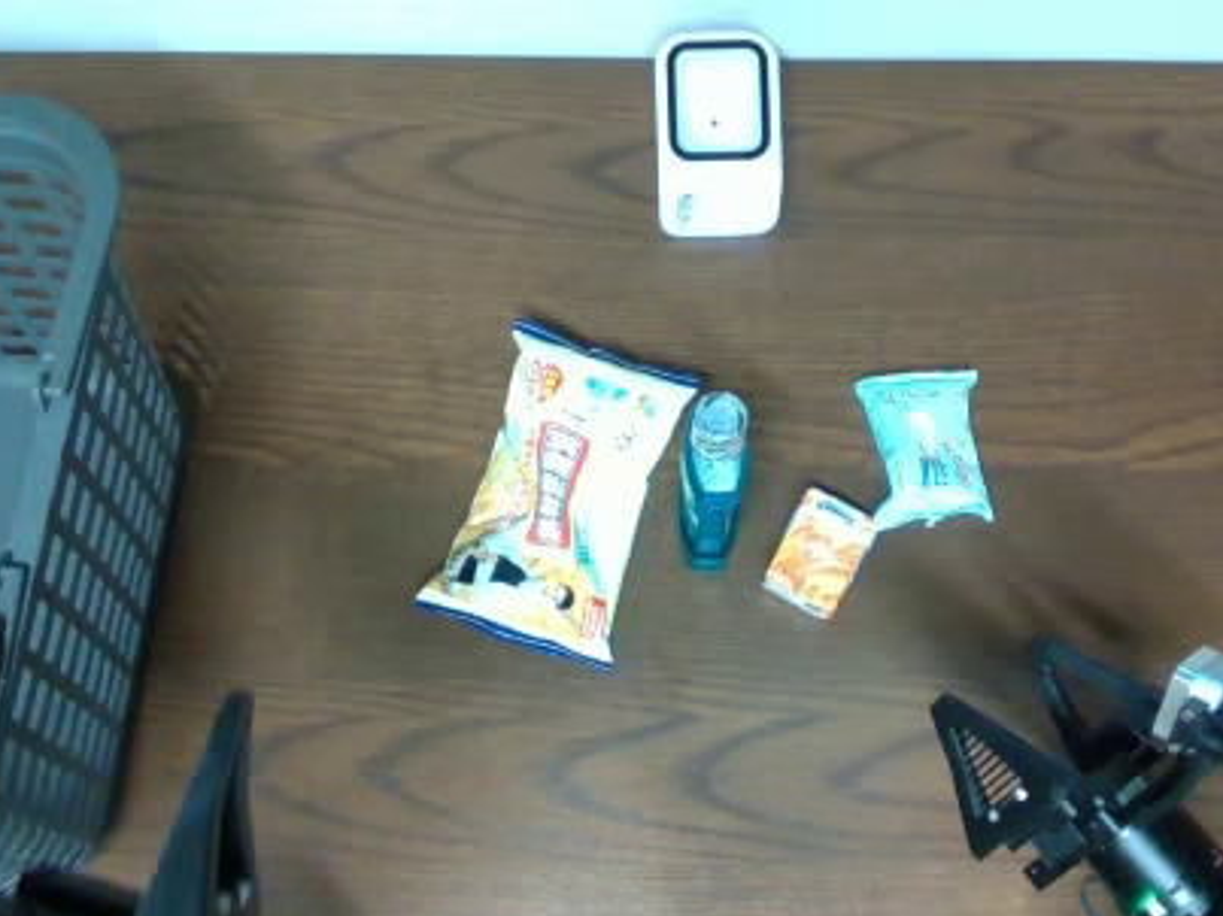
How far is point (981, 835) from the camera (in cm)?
67.9
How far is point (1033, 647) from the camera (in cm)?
76.7
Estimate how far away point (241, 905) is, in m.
0.431
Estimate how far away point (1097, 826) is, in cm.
65.6
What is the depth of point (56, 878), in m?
0.430
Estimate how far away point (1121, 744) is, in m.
0.749
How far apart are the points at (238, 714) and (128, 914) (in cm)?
7.7
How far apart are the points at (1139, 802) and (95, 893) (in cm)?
47.2
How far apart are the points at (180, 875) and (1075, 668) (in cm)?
51.7
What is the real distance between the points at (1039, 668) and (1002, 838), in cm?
13.1
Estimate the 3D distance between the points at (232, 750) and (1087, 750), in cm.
51.4
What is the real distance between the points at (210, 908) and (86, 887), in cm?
6.8
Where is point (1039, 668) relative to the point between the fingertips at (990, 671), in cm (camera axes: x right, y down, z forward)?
3.5, 0.1, 3.4
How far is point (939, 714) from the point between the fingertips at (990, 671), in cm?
5.2
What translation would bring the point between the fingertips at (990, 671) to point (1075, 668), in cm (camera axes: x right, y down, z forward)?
5.1, 0.0, 2.0
